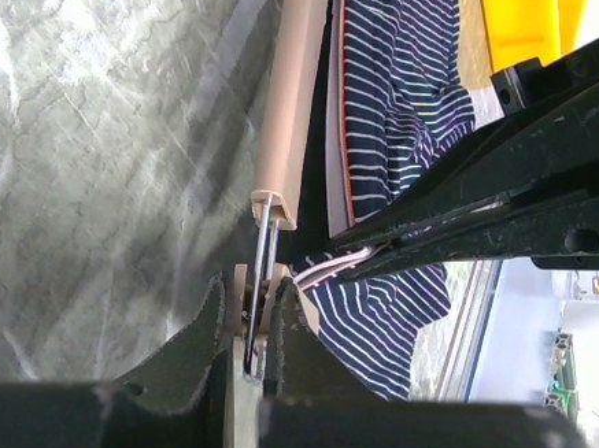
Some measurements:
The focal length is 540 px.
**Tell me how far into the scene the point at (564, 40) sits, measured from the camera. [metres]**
0.578 metres

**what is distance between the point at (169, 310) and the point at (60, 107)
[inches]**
3.1 inches

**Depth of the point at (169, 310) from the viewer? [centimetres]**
19.3 centimetres

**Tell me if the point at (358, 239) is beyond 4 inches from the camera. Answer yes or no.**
yes

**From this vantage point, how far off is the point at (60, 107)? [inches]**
6.1 inches

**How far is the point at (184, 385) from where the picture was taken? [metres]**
0.077 metres

